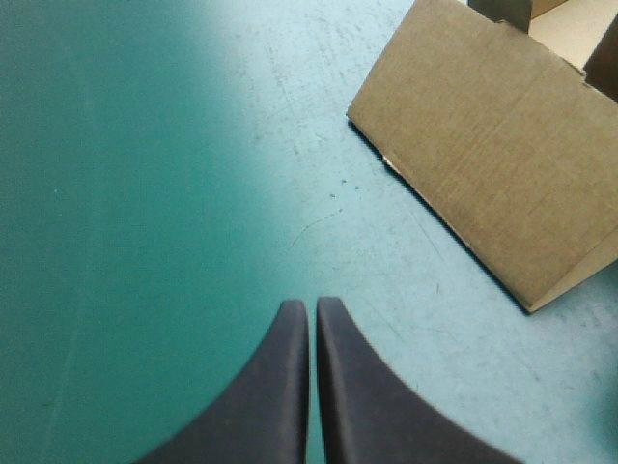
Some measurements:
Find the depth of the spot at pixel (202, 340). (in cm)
Estimated at 26.7cm.

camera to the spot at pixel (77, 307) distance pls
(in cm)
Somewhere near 29.4cm.

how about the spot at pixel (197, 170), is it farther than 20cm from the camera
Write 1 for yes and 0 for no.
1

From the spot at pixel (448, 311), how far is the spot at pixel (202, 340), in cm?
That's roughly 13.5cm.

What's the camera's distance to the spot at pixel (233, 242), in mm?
It's about 302mm away.

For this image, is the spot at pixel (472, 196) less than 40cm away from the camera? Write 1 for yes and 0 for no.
1

